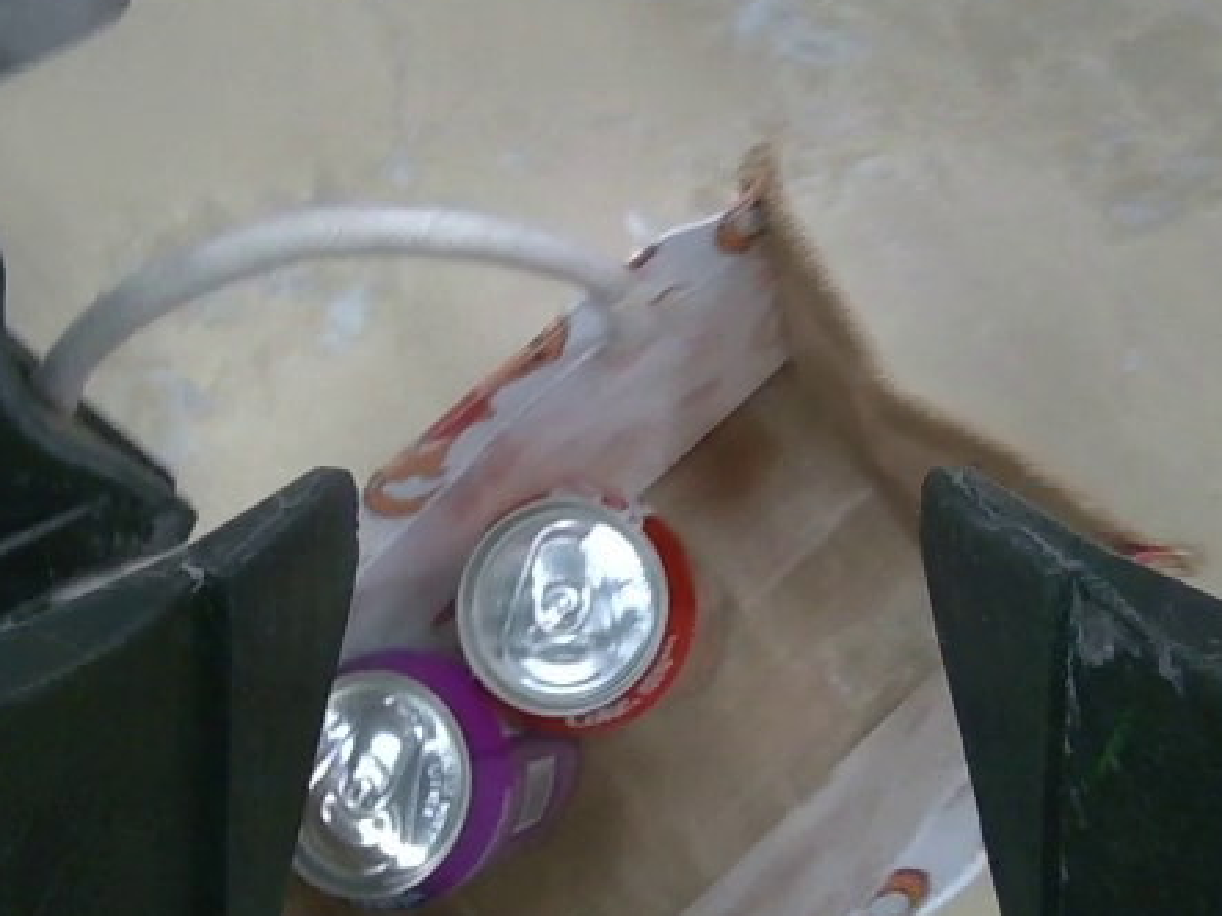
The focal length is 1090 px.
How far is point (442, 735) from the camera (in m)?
0.272
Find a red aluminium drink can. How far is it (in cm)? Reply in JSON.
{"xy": [577, 591], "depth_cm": 27.5}
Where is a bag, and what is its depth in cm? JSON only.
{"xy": [768, 826], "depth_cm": 35.6}
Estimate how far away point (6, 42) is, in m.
0.131
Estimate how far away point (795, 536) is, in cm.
38.2
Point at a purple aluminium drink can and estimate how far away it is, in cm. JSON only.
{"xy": [428, 790], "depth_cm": 26.8}
